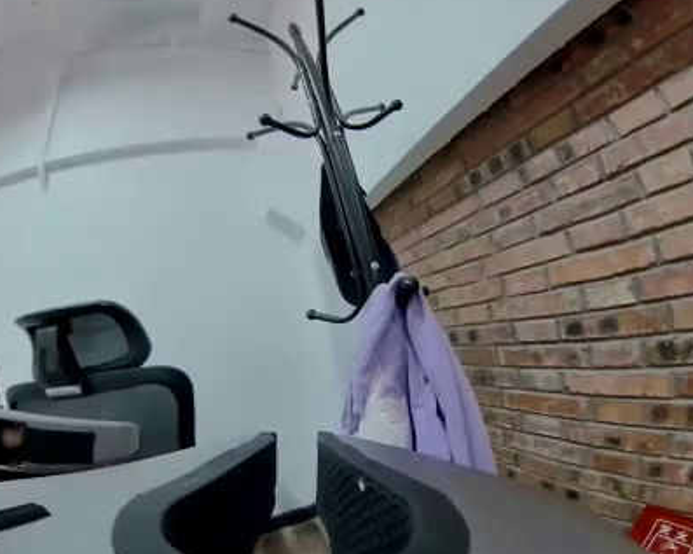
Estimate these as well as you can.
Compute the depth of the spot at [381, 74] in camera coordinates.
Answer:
71.7 cm
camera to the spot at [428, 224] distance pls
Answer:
86.2 cm
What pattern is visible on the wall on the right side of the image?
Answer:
Brickwork
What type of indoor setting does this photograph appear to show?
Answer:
An office-like room
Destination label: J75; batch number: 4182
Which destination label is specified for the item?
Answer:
J75
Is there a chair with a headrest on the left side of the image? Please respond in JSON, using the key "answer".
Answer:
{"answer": "yes"}
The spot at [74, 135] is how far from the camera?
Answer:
91.4 cm
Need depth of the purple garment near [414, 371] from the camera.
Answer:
30.2 cm
